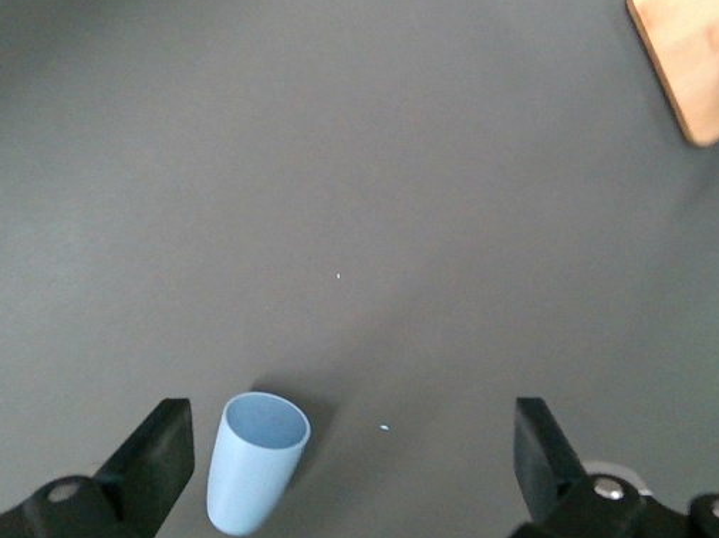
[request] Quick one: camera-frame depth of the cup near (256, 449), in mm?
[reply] Roughly 437 millimetres.
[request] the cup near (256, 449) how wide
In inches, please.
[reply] Somewhere near 2.6 inches.
